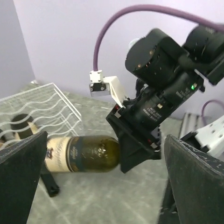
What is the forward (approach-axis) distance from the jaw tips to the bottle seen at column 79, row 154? The bottle seen at column 79, row 154: 0.095 m.
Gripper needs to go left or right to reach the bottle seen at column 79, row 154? My answer: left.
